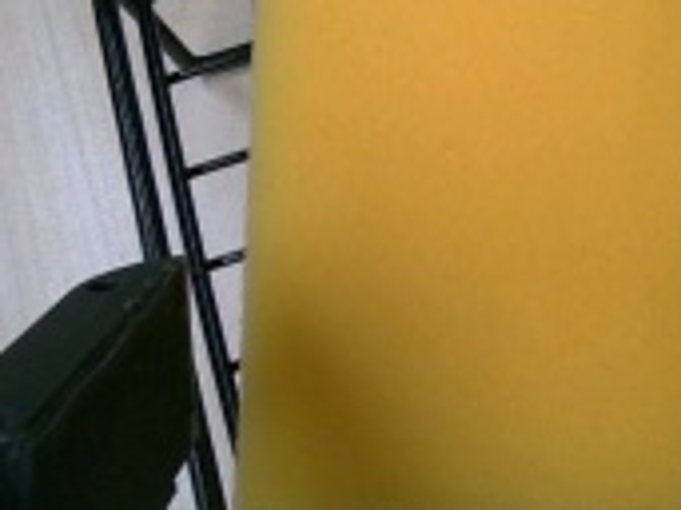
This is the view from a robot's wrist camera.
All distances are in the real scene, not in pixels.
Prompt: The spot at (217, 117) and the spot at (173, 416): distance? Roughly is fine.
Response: about 113 millimetres

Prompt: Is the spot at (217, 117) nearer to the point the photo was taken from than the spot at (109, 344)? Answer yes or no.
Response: no

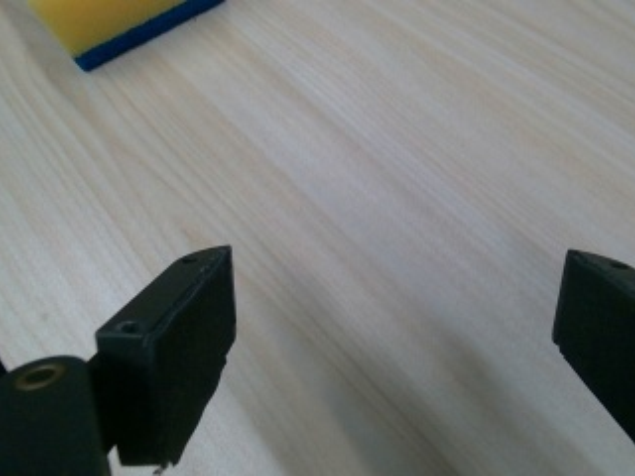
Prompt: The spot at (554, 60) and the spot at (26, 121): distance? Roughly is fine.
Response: about 211 millimetres

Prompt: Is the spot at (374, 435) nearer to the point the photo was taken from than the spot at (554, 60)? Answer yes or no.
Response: yes

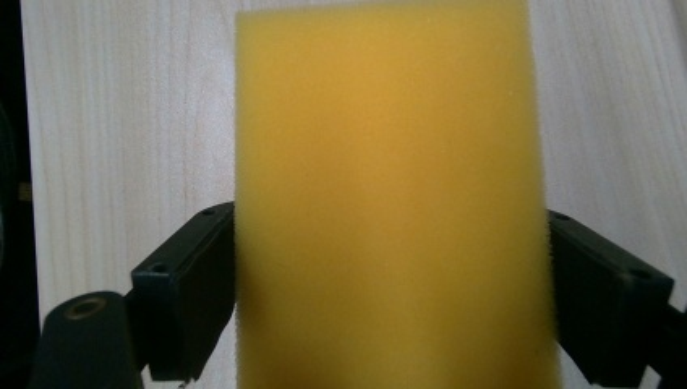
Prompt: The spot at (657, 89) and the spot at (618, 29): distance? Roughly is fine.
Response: about 22 millimetres

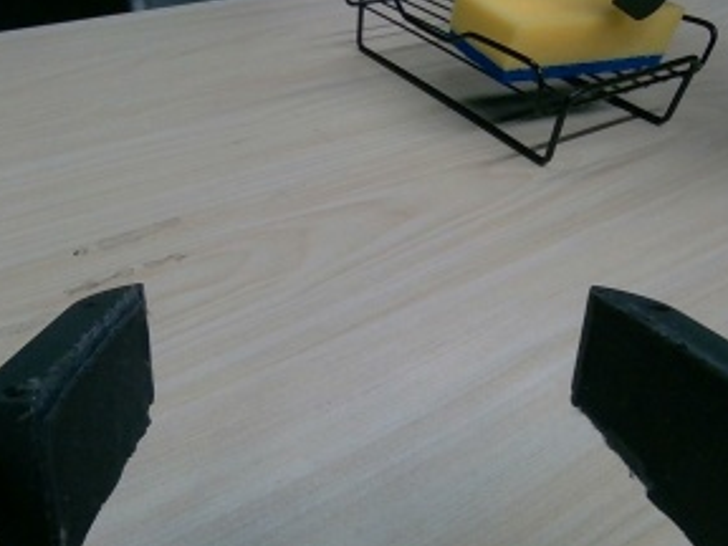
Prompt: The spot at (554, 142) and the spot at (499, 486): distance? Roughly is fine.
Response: about 201 millimetres

